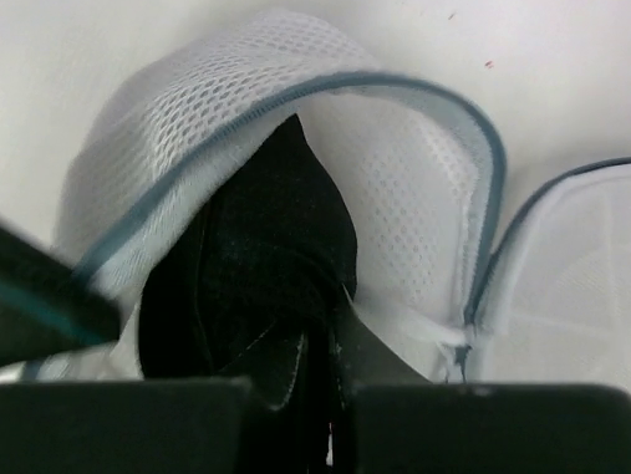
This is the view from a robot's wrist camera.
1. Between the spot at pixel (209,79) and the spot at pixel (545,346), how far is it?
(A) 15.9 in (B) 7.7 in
B
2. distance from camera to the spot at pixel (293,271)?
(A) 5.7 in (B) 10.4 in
A
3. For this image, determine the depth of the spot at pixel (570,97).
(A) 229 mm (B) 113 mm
A
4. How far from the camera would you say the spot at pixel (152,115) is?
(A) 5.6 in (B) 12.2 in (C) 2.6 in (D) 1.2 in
A
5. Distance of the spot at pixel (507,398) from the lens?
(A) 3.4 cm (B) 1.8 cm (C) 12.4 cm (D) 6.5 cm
A
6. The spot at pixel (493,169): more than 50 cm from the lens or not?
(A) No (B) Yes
A
